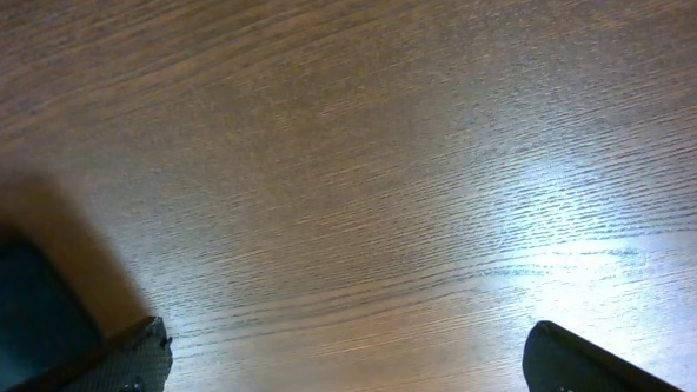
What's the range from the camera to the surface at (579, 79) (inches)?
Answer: Roughly 7.3 in
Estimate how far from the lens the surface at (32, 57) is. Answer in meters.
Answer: Roughly 0.187 m
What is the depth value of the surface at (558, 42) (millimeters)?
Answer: Roughly 179 mm
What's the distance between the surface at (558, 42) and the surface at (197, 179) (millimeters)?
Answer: Roughly 197 mm
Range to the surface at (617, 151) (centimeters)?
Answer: Roughly 20.1 cm
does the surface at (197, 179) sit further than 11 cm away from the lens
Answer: Yes
